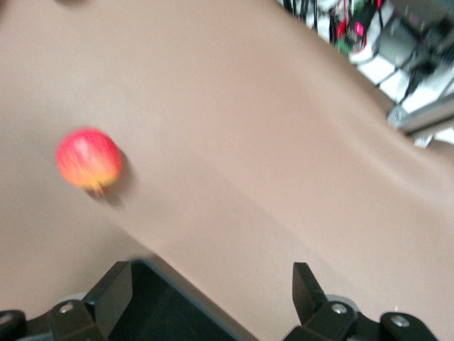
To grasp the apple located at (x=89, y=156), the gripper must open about 8.1 centimeters.
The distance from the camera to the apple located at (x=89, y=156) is 33.6 centimeters.
